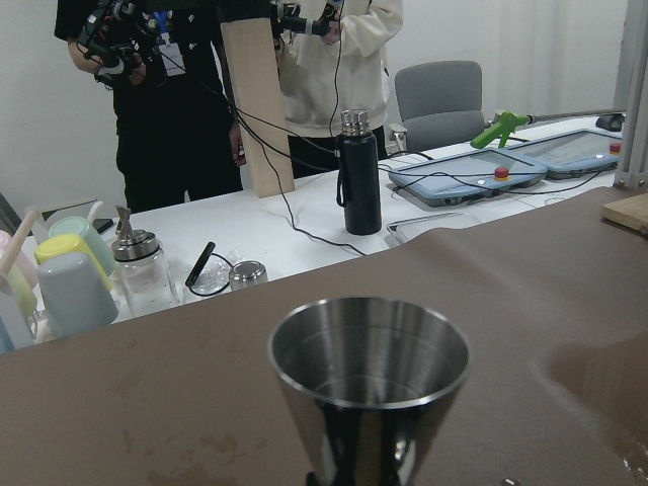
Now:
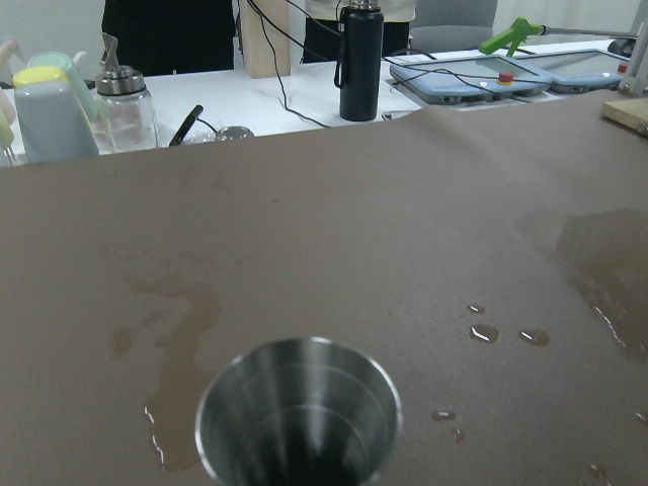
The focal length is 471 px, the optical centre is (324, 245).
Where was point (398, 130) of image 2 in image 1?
[406, 259]
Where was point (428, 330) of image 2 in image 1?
out of view
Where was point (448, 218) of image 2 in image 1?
hidden
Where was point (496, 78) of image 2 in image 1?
[493, 174]
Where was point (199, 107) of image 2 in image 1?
[212, 244]
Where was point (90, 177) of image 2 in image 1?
[111, 351]
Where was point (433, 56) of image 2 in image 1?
[429, 155]
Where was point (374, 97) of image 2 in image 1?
[377, 212]
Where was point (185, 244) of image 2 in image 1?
[206, 427]
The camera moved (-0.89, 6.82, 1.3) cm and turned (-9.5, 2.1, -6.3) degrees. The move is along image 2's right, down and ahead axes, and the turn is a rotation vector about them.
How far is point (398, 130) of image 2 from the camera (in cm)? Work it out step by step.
Match in image 1: (406, 259)
Lens distortion: small
With the camera's turn undone = (406, 259) rotated by (9.5, -2.1, 6.3) degrees = (391, 189)
Parallax in y = 189 − 130 = 59 px
Pixels from centre = 189 − 245 = -56 px
Depth = (focal length × move down − pixels from centre × move ahead) / parallax = (471 × 6.82 − (-56) × 1.3) / 59 = (3212.22 − (-72.8)) / 59 = 3285.02 / 59 = 55.7 cm
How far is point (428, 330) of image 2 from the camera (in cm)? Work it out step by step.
Match in image 1: out of view, so can't triangulate
Depth by eye ≈ 29.0 cm
